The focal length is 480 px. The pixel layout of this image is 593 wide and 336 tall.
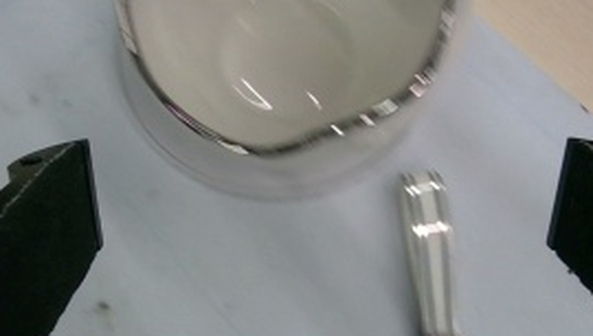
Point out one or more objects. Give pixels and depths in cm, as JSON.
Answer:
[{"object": "silver keychain strap", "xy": [427, 247], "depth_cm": 23.6}, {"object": "white bowl", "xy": [284, 16], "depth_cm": 23.9}]

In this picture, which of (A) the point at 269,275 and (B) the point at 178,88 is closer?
(B) the point at 178,88

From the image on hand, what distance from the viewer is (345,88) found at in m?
0.232

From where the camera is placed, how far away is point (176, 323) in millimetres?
224

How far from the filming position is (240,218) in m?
0.236

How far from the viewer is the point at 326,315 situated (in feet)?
0.746

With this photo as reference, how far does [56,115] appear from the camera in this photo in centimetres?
24.4

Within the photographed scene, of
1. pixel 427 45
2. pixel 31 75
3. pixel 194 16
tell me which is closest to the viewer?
pixel 427 45

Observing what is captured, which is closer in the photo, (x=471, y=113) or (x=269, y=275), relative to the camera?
(x=269, y=275)

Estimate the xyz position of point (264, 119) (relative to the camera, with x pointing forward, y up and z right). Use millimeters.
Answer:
(232, 24, -16)

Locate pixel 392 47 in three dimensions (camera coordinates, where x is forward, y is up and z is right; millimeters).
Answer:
(194, 49, 39)

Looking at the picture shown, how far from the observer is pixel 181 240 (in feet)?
0.762

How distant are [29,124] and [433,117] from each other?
0.694 feet

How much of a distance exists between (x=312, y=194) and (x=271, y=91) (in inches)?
2.18

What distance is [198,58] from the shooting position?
22.3 centimetres

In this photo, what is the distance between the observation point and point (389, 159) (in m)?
0.244

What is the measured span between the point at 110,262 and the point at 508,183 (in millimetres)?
199

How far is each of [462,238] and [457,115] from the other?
0.063m
